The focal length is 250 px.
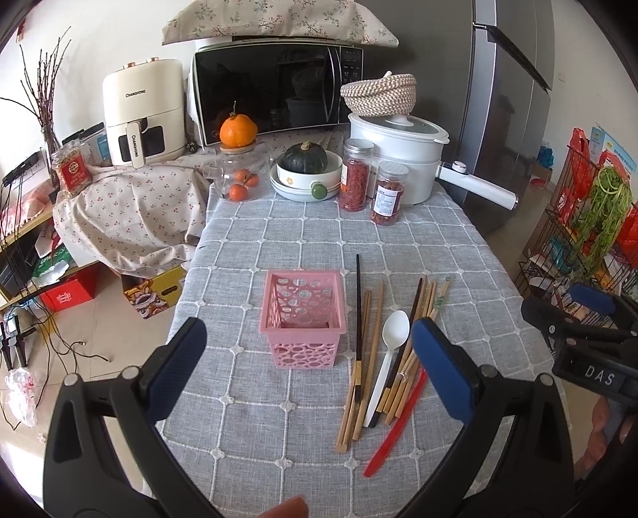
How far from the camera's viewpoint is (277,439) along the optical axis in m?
0.202

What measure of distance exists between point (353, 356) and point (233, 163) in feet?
1.443

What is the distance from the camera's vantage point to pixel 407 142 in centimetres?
40.9

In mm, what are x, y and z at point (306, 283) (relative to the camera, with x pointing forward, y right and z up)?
(262, -2, -35)

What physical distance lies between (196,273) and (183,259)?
312mm

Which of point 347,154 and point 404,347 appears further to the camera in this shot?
point 347,154

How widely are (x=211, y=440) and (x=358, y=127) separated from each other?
0.571 metres

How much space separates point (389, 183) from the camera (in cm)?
41.4

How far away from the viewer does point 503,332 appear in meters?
0.278

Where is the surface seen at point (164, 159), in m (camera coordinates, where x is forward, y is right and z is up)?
(0.531, -0.374, 0.238)

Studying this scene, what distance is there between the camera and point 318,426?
0.215 meters

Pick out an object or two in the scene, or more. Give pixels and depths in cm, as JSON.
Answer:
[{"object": "grey checked tablecloth", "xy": [279, 239], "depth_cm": 44.0}, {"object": "squash", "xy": [303, 159], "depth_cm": 49.2}, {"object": "red spoon", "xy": [394, 426], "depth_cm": 20.5}, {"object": "pink perforated basket", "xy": [302, 315], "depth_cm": 29.6}, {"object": "white spoon", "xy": [388, 351], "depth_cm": 27.2}, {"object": "white pot", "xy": [398, 159], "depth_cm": 43.7}]

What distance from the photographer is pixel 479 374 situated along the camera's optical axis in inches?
2.39

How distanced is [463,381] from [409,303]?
29.7cm

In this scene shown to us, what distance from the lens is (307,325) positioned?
0.308 metres

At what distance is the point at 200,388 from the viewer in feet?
0.789

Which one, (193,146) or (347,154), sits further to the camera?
(193,146)

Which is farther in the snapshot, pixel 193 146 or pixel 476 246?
pixel 193 146
